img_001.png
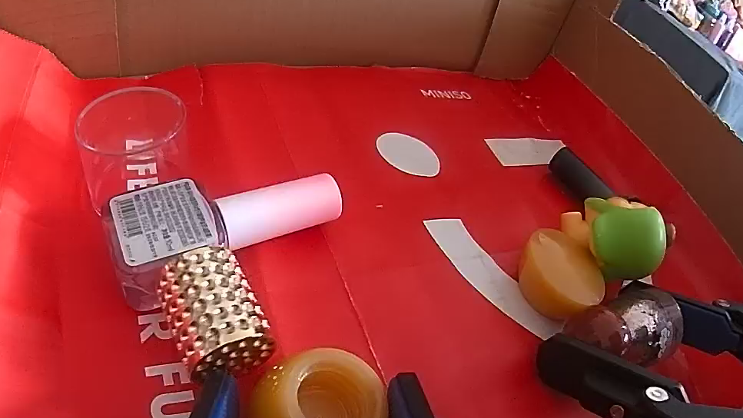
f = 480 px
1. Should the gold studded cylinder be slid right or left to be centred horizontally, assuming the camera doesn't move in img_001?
right
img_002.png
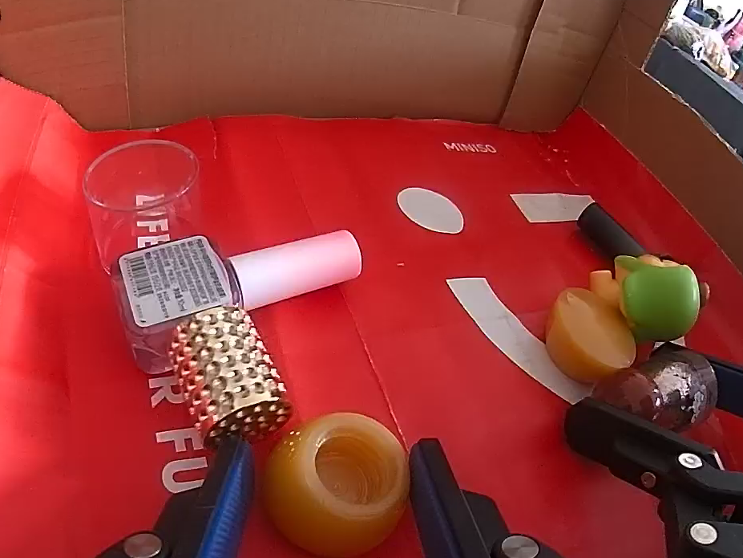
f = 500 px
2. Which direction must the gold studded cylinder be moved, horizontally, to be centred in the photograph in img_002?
right
